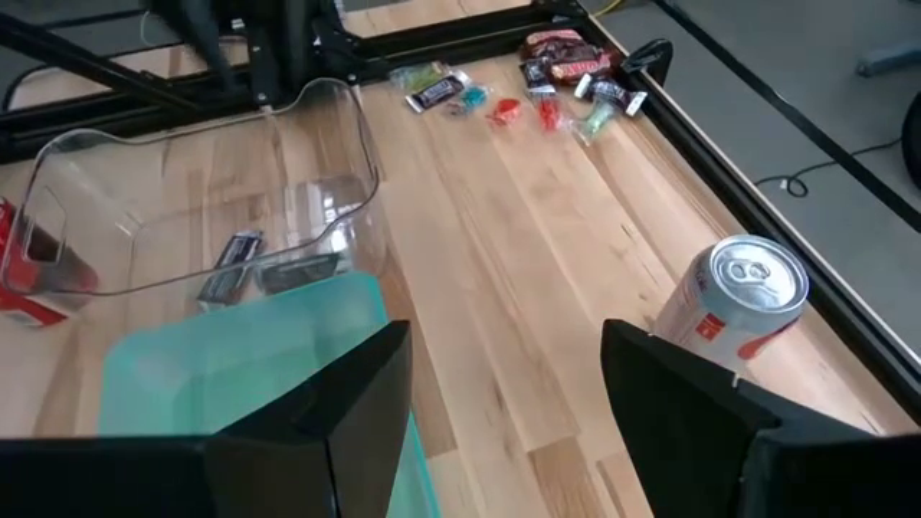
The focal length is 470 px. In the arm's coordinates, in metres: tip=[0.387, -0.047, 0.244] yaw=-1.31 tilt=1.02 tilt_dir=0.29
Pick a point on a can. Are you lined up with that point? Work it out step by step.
Can: pixel (737, 300)
Spot straight below the gripper: below the picture
Error right in the picture ≈ 0.134 m
Error up in the picture ≈ 0.091 m
Picture right, in the arm's axes = (cos(yaw), sin(yaw)) = (cos(-1.31), sin(-1.31)) = (0.258, -0.966)
Picture up, in the arm's axes = (-sin(yaw), cos(yaw)) = (0.966, 0.258)
Move = error right × picture right + error up × picture up = 0.134 × (0.258, -0.966) + 0.091 × (0.966, 0.258) = (0.122, -0.106) m
Goal = tip + move = (0.387, -0.047) + (0.122, -0.106) = (0.509, -0.153) m
Length of the move = √(0.122² + (-0.106)²) = 0.162 m
Lined up (within 0.02 m)? 0.162 ≥ 0.02, so no
